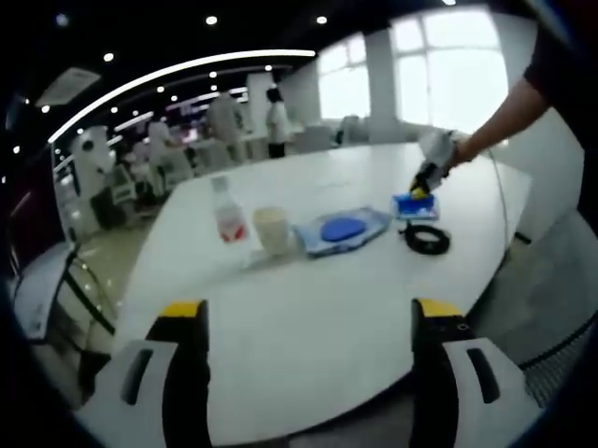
distance camera the paper cup at [272, 230]
A rough figure will do. Reply in plain English.
The paper cup at [272, 230] lies at roughly 34 cm from the camera.
Could you tell me whether the paper cup at [272, 230] would fit into a gap 13 cm wide?
yes
I'd like the real length of the paper cup at [272, 230], please. A rough figure will do. Reply in plain English.
Lengthwise, the paper cup at [272, 230] comes in at around 10 cm.
